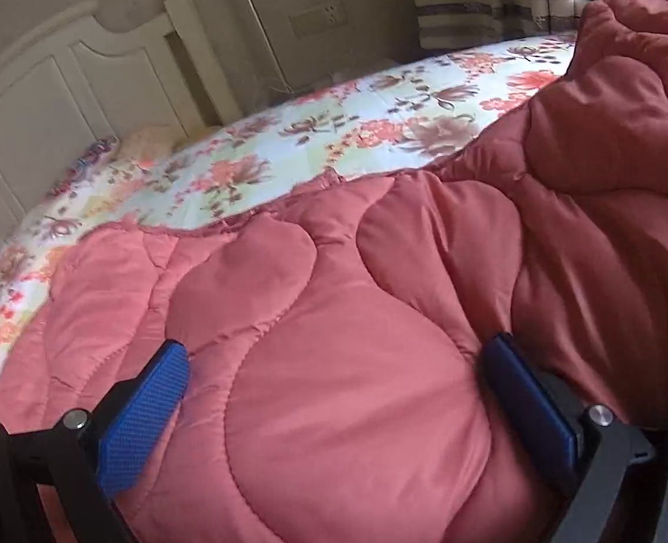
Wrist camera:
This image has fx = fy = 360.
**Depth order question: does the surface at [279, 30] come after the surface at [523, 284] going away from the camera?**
yes

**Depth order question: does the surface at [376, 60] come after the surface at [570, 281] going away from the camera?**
yes

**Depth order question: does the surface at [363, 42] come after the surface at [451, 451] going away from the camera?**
yes

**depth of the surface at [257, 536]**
around 7.2 cm

